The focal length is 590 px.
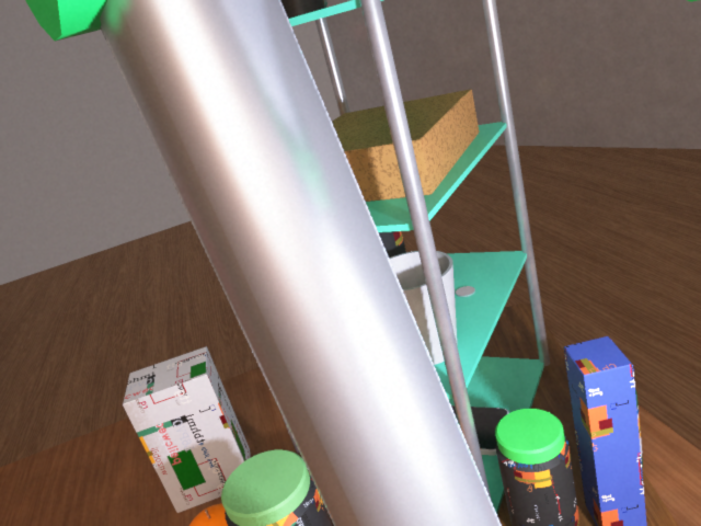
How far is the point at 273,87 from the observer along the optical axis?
198 millimetres

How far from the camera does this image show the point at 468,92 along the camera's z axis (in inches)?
23.95

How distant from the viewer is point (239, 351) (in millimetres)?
2716

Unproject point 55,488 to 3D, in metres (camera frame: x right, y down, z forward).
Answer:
(-0.405, 0.309, 0.814)

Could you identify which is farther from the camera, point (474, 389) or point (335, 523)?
point (474, 389)

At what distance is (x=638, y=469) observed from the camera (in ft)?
1.629

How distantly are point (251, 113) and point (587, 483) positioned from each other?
0.490m

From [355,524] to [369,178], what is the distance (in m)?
0.334

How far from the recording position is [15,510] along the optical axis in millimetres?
793

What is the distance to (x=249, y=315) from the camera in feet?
0.702

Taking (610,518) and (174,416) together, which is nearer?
(610,518)

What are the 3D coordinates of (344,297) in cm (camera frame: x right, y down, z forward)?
(-0.2, 1.2, 20.6)

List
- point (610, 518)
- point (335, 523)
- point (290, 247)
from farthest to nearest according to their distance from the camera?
point (610, 518), point (335, 523), point (290, 247)

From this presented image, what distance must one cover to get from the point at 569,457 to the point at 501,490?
0.389ft

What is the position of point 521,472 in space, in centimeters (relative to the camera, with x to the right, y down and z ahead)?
(14.5, 17.7, 50.2)

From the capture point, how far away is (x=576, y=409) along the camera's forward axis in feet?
1.666

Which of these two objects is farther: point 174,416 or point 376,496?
point 174,416

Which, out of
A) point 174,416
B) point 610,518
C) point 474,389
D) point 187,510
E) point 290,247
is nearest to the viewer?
point 290,247

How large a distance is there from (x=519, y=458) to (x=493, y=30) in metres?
0.419

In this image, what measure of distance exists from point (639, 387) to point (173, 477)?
1594 millimetres

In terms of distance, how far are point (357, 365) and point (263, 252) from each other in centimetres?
5.1

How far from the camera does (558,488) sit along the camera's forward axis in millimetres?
506

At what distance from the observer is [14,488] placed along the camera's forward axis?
0.839m
